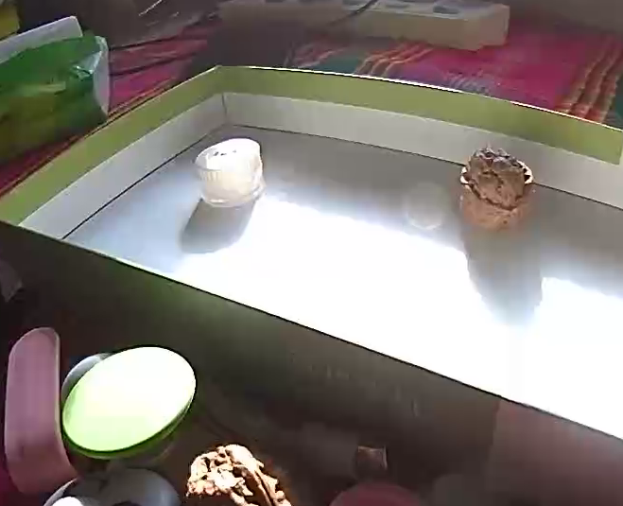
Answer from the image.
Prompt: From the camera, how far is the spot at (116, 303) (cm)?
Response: 17.3 cm.

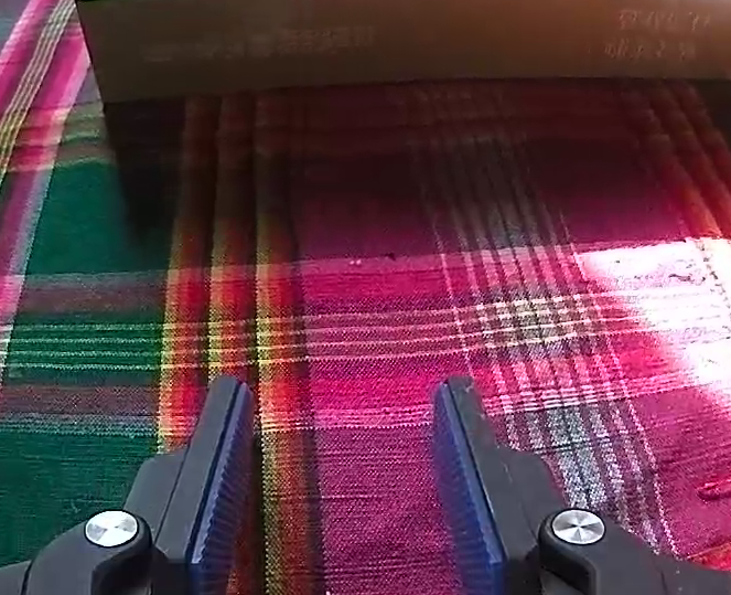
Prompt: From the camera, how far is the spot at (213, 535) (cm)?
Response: 8.6 cm.

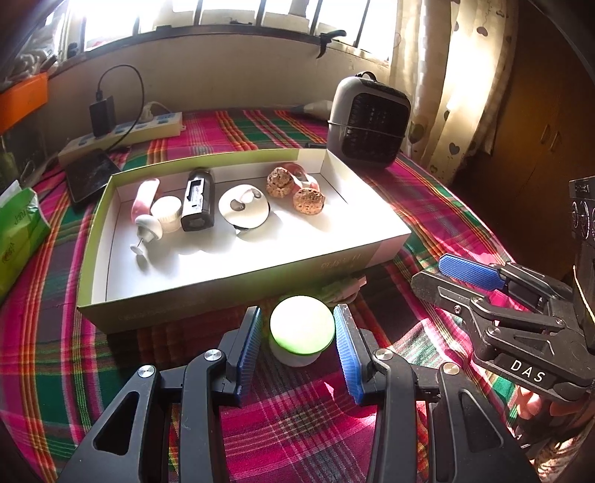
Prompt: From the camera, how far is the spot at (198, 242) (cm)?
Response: 16.9 cm.

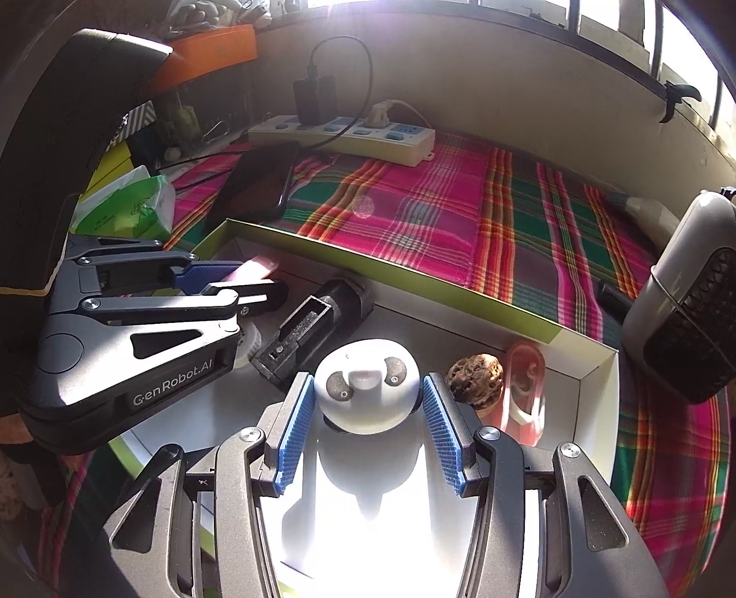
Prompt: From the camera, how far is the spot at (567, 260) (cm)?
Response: 18.8 cm.

